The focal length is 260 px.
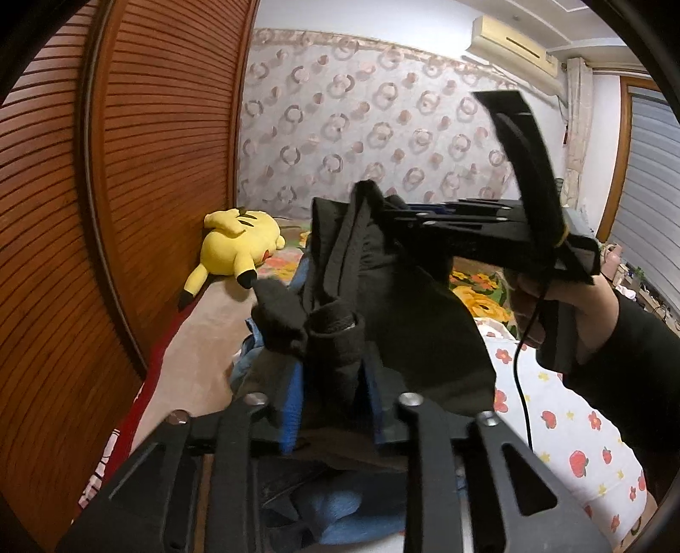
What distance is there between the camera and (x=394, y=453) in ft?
0.220

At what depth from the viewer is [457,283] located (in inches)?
41.98

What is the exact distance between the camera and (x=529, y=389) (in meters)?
0.277

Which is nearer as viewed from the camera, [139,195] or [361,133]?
[139,195]

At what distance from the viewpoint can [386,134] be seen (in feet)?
5.246

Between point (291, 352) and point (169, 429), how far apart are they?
0.056 meters

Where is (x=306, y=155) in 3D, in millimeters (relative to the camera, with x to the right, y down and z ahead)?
(-192, -937, 1702)

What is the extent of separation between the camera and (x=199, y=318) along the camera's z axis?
61.1 centimetres

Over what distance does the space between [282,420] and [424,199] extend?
2.023 metres

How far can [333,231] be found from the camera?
0.642 feet

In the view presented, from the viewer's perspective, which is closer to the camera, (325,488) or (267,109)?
(325,488)

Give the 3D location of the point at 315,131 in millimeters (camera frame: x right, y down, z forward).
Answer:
(-123, -1087, 1604)

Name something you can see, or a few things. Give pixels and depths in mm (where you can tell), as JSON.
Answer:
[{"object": "strawberry-print sheet", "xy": [573, 438]}, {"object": "brown slatted wardrobe doors", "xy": [127, 179], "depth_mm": 391}, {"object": "yellow plush toy", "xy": [238, 246], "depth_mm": 747}]

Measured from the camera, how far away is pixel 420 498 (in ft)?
0.137

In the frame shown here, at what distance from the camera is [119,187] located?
37.4cm

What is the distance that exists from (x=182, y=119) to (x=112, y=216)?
0.343 meters

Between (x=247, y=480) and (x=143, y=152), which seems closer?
(x=247, y=480)

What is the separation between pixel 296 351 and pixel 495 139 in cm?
219.3
